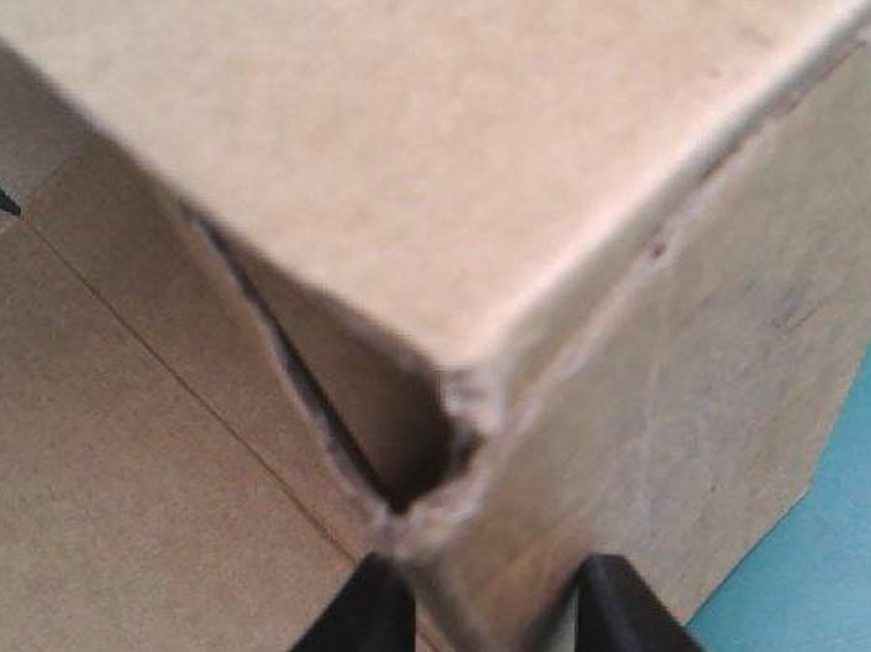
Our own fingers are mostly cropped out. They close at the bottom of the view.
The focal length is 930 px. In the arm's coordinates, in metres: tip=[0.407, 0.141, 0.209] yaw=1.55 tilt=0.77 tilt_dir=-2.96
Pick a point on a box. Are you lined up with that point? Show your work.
Box: at (556, 235)
Where the gripper would land, going straight down: (495, 621)
Offset right in the image ≈ 0.015 m
Offset up in the image ≈ 0.019 m
Image right, in the arm's axes = (cos(yaw), sin(yaw)) = (cos(1.55), sin(1.55)) = (0.021, 1.000)
Image up, in the arm's axes = (-sin(yaw), cos(yaw)) = (-1.000, 0.021)
Move = offset right · image right + offset up · image up = 0.015 · (0.021, 1.000) + 0.019 · (-1.000, 0.021) = (-0.019, 0.015) m
Target = tip + move = (0.407, 0.141) + (-0.019, 0.015) = (0.388, 0.156) m
Distance to move = √((-0.019)² + 0.015²) = 0.024 m
Lined up (within 0.02 m)? 0.024 ≥ 0.02, so no
